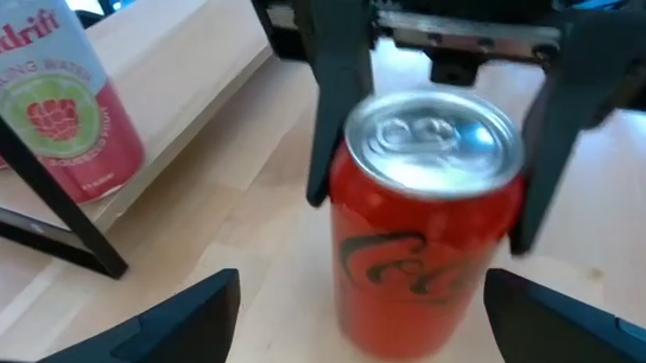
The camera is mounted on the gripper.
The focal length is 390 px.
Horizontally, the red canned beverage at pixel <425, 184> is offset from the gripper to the right.
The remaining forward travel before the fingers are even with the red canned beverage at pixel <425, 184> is 6 millimeters.
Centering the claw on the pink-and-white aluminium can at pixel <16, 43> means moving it 130 millimeters left and 69 millimeters up.
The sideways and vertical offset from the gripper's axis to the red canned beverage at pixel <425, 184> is 18 millimeters right and 28 millimeters up.
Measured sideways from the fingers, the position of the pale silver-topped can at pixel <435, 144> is 24 millimeters right.
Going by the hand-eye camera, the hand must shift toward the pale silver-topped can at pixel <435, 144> up.
